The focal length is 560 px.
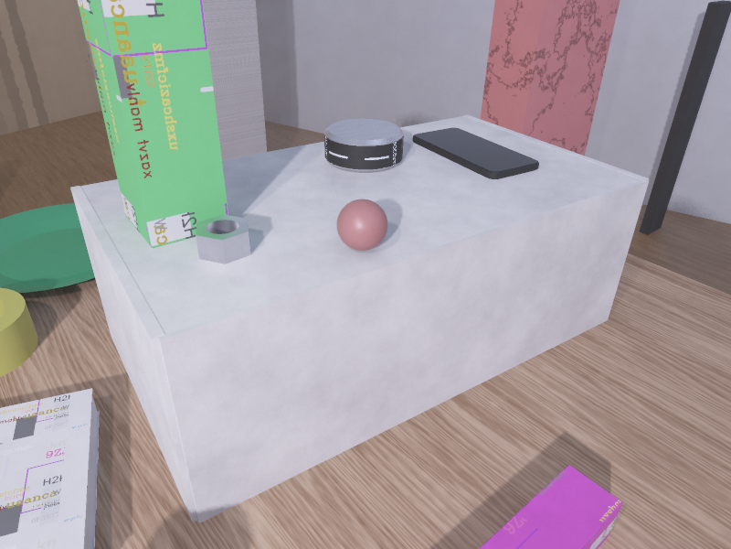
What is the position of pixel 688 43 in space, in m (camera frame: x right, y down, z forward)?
(1.310, -0.936, 2.266)

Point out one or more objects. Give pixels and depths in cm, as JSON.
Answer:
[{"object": "can", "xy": [364, 145], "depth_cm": 56.4}, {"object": "phone", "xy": [476, 153], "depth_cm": 61.7}, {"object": "ball", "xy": [362, 224], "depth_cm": 41.3}, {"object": "nut", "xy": [223, 243], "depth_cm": 40.8}]

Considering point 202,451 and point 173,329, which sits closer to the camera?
point 173,329

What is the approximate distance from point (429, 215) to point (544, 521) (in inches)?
10.14

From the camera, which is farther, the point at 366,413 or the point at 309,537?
the point at 366,413

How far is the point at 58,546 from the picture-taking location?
1.249 feet

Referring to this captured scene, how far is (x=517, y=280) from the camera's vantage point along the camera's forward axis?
52.5 centimetres

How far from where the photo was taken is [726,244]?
2292mm

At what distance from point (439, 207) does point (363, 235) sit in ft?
0.407

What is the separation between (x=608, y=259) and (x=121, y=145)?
48.9 cm

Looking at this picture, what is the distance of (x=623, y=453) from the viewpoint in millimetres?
497

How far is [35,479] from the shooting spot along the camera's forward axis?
426mm

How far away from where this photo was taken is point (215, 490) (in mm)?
424

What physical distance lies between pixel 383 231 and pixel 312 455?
7.86 inches

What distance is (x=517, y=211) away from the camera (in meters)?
0.507

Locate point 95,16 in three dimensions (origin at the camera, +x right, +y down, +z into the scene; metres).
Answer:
(-0.178, -0.170, 0.368)

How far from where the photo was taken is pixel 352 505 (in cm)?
44.6

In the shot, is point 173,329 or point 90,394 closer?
point 173,329
